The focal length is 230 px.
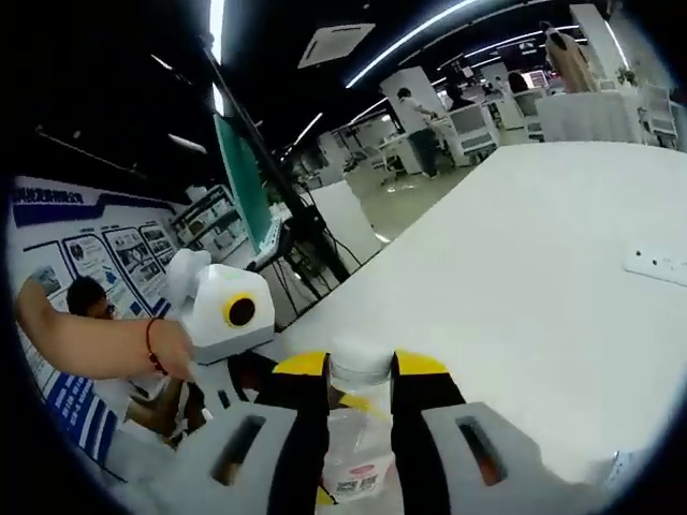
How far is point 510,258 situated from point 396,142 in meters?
4.122

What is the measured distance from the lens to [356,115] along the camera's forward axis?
15.244 ft

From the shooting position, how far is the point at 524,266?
242 millimetres

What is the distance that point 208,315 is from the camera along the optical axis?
4.66 inches

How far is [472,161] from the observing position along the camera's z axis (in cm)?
287.0

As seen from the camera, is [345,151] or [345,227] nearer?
[345,227]

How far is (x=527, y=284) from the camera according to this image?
218 millimetres

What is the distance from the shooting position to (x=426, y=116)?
2848 mm

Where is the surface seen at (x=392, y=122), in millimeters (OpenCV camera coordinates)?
(830, -2892, 4509)

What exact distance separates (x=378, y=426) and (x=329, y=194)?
6.006ft

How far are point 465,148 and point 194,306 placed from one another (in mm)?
2861

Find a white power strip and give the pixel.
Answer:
(657, 265)

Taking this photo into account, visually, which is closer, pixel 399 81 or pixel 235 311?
pixel 235 311

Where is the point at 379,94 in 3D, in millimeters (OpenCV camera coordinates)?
(554, -3630, 4364)

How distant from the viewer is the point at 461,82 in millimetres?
2251

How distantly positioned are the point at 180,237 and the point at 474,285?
475.0 centimetres

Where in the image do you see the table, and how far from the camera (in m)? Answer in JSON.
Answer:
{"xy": [515, 268], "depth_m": 0.249}

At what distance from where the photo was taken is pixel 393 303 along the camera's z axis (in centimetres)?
33.1

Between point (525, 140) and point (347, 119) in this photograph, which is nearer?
point (525, 140)

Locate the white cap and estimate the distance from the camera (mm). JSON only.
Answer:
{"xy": [360, 359], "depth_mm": 97}
